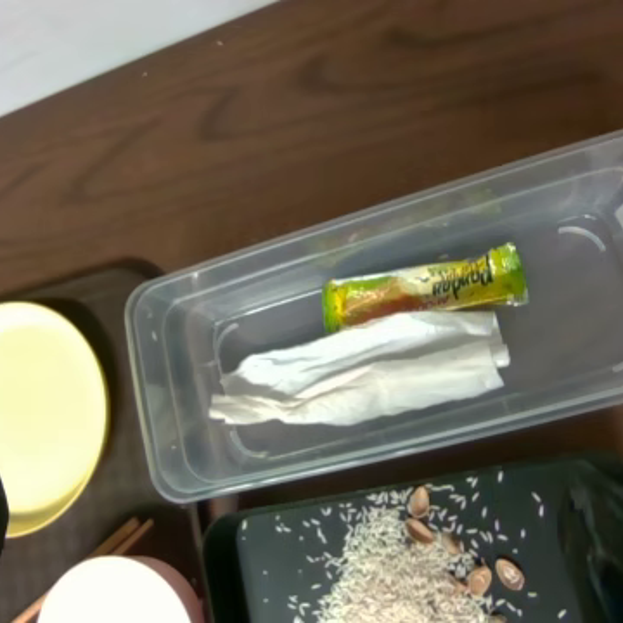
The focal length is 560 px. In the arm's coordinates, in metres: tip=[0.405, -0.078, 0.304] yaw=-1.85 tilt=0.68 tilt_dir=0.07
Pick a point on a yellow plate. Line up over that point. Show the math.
Yellow plate: pixel (12, 391)
Spot straight below the gripper: (395, 447)
Gap right in the image ≈ -0.315 m
Gap up in the image ≈ 0.041 m
Image right, in the arm's axes = (cos(yaw), sin(yaw)) = (cos(-1.85), sin(-1.85)) = (-0.276, -0.961)
Image up, in the arm's axes = (-sin(yaw), cos(yaw)) = (0.961, -0.276)
Move = gap right × image right + gap up × image up = -0.315 × (-0.276, -0.961) + 0.041 × (0.961, -0.276) = (0.126, 0.291) m
Target = tip + move = (0.405, -0.078) + (0.126, 0.291) = (0.531, 0.213) m
Distance to move = √(0.126² + 0.291²) = 0.317 m
Lined up before the move (within 0.02 m)? 0.317 ≥ 0.02, so no
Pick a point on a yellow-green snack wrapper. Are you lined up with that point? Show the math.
Yellow-green snack wrapper: pixel (471, 282)
Spot straight below the gripper: (395, 447)
Gap right in the image ≈ 0.054 m
Gap up in the image ≈ 0.106 m
Image right, in the arm's axes = (cos(yaw), sin(yaw)) = (cos(-1.85), sin(-1.85)) = (-0.276, -0.961)
Image up, in the arm's axes = (-sin(yaw), cos(yaw)) = (0.961, -0.276)
Move = gap right × image right + gap up × image up = 0.054 × (-0.276, -0.961) + 0.106 × (0.961, -0.276) = (0.087, -0.081) m
Target = tip + move = (0.405, -0.078) + (0.087, -0.081) = (0.492, -0.159) m
Distance to move = √(0.087² + (-0.081)²) = 0.119 m
Lined up (within 0.02 m)? 0.119 ≥ 0.02, so no
